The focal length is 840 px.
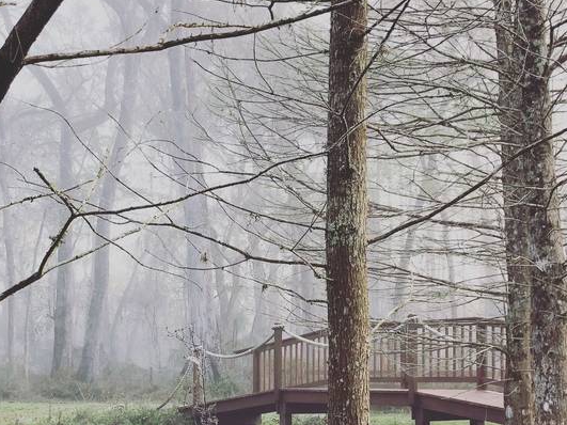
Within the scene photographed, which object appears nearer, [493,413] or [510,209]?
[510,209]

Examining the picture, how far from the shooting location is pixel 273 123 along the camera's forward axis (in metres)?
21.5

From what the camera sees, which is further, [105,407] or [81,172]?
[81,172]

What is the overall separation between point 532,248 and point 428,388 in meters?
6.42

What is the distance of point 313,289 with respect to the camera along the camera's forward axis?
22639 mm

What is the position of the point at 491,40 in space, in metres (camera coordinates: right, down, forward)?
(1.79, -1.49, 7.21)

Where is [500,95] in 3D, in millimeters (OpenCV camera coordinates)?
(1660, -897, 6431)

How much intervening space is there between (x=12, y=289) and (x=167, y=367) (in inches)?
862

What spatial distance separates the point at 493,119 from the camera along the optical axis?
7.35m

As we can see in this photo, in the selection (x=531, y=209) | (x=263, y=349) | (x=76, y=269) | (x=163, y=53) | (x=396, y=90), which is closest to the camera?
(x=531, y=209)

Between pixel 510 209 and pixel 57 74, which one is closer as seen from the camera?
pixel 510 209

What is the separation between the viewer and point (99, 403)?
1762 centimetres

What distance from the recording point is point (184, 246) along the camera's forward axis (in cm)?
3023

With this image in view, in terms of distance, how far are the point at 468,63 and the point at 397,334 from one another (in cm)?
243

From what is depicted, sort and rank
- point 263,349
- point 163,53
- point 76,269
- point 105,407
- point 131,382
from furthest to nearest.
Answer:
point 76,269 → point 163,53 → point 131,382 → point 105,407 → point 263,349

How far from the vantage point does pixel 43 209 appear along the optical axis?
96.6ft

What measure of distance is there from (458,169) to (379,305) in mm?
10142

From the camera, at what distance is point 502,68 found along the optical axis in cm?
579

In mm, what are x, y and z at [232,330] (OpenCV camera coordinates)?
(-1610, 3693, 26204)

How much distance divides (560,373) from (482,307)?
1166 inches

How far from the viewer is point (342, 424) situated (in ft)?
11.4

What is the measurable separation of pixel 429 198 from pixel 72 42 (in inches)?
1016

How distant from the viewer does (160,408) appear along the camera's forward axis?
14.0 metres
